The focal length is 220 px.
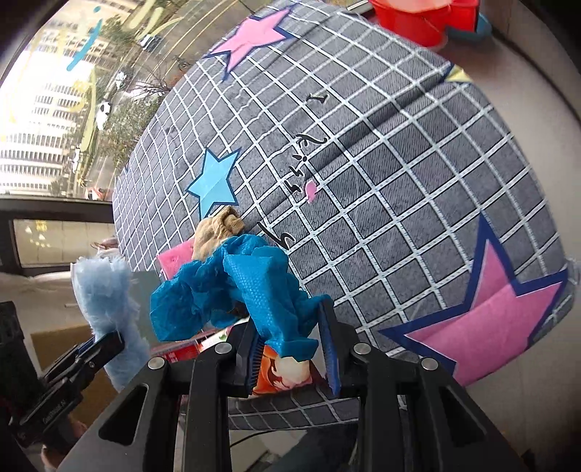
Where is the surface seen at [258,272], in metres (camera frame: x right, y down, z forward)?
(-0.015, 0.010, 0.096)

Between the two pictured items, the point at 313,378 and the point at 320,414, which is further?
the point at 320,414

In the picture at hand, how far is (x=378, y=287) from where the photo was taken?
216 mm

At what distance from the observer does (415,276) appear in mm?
199

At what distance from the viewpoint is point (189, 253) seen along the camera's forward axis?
0.308 metres

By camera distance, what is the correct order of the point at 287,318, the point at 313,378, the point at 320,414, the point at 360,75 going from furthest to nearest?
the point at 320,414
the point at 360,75
the point at 313,378
the point at 287,318

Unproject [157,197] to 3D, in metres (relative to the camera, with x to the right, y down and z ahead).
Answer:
(-0.290, -0.109, 0.408)

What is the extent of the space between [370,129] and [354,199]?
3.32 inches

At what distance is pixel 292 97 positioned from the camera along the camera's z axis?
258mm

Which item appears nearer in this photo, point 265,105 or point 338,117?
point 338,117

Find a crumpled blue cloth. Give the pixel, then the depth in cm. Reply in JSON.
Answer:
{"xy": [247, 290], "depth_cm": 9.6}

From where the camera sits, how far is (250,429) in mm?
290

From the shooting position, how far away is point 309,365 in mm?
187

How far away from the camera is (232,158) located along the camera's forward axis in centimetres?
30.8

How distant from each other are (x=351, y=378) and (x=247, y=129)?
1.076 ft

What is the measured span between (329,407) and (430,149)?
0.323 m

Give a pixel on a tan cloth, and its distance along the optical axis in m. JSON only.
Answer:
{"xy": [217, 230], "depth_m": 0.262}

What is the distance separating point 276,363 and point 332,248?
0.438 ft

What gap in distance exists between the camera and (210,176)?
0.332m
